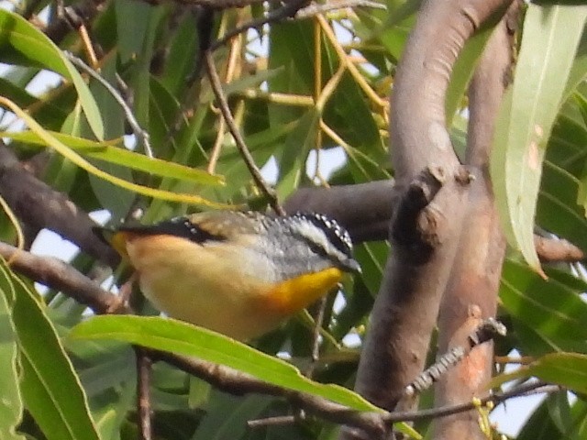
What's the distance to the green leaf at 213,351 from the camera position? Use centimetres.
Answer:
~46.2 cm
